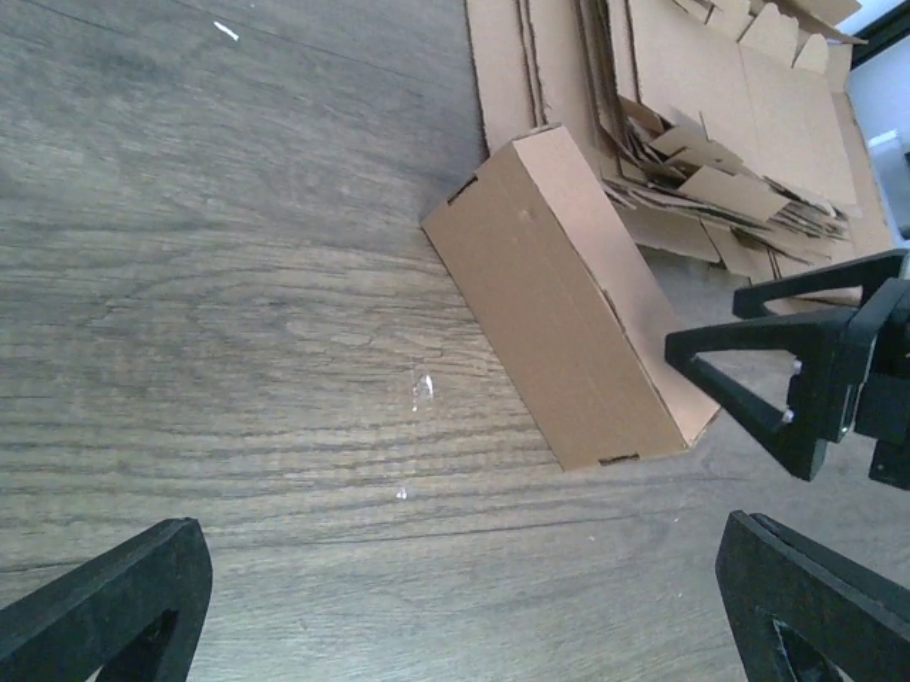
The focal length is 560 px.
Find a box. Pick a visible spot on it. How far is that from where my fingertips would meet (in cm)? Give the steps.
Where the fingertips would meet: pixel (464, 548), depth ~ 9.5 cm
Box: pixel (570, 306), depth ~ 29.3 cm
Ahead = object depth - fingertip depth = 29.3 - 9.5 = 19.8 cm
Right of the fingertips ~ 5.7 cm
Down from the fingertips ~ -5.6 cm
Distance = sqrt(ahead**2 + right**2 + down**2) = sqrt(19.8**2 + 5.7**2 + (-5.6)**2) = 21.4 cm
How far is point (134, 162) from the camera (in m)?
0.269
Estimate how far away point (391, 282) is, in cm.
32.6
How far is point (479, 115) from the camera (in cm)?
40.6
